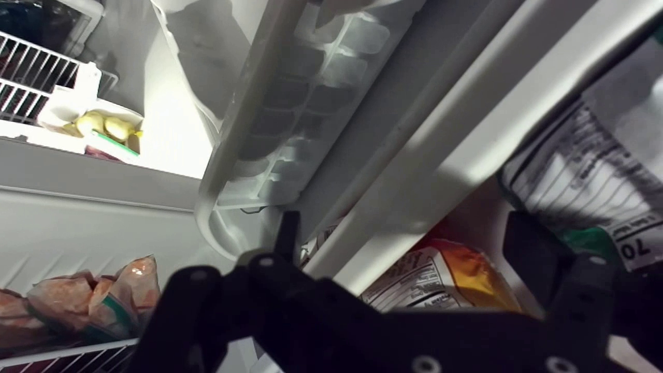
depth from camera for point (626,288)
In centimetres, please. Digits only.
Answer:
11.2
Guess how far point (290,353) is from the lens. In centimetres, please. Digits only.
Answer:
10.1
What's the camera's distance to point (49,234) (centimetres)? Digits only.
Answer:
44.3
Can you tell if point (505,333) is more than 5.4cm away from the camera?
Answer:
yes
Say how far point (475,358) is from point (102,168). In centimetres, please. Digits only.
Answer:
52.0
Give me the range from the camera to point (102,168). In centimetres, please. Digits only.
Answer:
48.3
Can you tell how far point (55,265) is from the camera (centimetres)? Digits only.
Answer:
49.2
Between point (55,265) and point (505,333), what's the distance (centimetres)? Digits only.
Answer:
57.3
